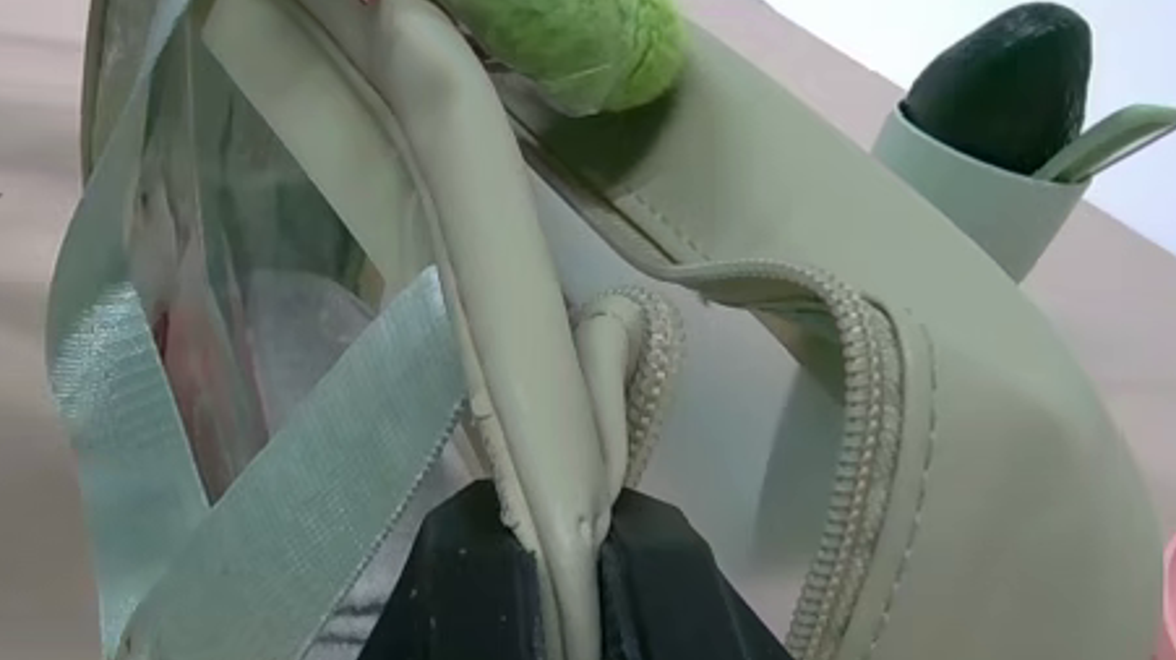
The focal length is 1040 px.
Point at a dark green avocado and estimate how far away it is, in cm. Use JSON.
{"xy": [1002, 95], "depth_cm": 33.7}
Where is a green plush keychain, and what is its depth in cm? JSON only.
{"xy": [567, 9], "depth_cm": 12.4}
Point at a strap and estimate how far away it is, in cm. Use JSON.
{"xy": [220, 596], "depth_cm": 12.9}
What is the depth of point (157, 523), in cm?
16.4
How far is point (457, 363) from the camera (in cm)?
10.0
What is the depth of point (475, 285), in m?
0.099
